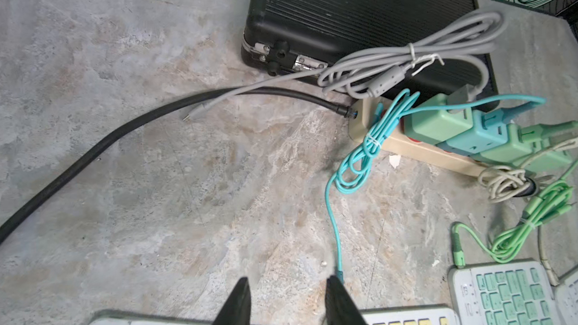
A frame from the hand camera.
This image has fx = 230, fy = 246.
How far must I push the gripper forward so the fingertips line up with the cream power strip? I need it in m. 0.17
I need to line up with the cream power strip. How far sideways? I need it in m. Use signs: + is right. 0.12
